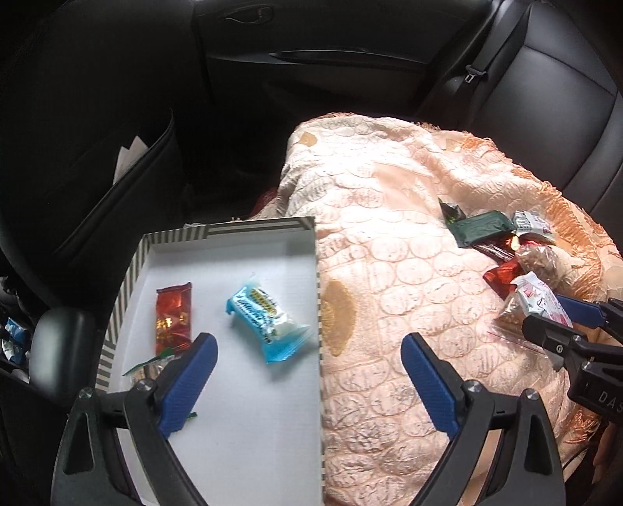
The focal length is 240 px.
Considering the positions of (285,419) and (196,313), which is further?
(196,313)

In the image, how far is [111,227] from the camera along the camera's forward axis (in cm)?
25.1

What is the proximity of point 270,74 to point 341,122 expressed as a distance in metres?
0.23

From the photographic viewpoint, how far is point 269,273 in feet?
0.82

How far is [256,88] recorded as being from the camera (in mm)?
473

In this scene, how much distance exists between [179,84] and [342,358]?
651 millimetres

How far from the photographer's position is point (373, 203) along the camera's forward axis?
1.021 feet

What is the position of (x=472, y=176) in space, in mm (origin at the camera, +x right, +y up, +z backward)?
(283, 156, -319)

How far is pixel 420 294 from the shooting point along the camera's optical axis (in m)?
0.21

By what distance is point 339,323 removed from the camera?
20.8 centimetres

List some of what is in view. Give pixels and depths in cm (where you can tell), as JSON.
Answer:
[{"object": "red packet", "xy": [174, 313], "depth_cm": 20.2}, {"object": "striped tray", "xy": [218, 234], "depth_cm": 26.0}, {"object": "blue packet", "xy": [265, 325], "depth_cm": 19.2}, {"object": "peach quilt", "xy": [389, 273], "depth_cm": 22.4}, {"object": "round biscuit packet", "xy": [150, 370], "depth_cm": 17.1}, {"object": "black armrest", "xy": [62, 346]}]

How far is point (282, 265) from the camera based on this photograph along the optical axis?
256mm

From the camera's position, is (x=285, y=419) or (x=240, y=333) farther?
(x=240, y=333)

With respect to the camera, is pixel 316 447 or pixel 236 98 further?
pixel 236 98

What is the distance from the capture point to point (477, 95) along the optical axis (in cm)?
35.8

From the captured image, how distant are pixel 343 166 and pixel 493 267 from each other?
25.0 cm

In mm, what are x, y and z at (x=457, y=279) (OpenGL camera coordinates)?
(158, -13, -218)

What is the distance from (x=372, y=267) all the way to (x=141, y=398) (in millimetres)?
215
